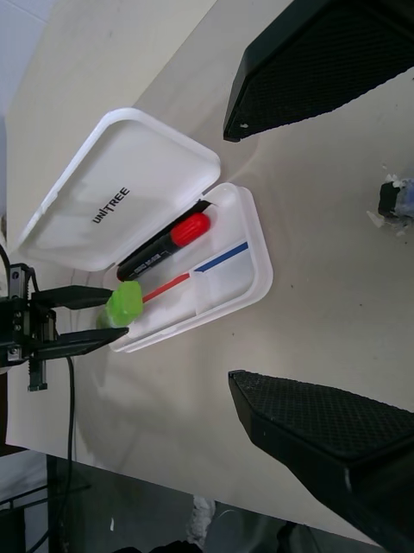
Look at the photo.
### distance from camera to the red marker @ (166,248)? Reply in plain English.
It's 282 millimetres away.

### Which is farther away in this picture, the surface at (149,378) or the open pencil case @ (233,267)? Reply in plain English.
The surface at (149,378).

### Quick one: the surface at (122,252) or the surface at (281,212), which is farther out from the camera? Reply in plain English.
I think the surface at (122,252).

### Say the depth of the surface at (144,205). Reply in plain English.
It's 263 millimetres away.

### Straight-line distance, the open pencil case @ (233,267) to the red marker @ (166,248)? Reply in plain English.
Looks like 64 millimetres.

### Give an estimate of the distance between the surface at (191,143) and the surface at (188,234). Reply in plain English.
75 millimetres or so.

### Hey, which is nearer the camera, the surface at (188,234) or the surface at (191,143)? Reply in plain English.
The surface at (191,143), I think.

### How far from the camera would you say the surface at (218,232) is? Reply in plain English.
262 millimetres, roughly.

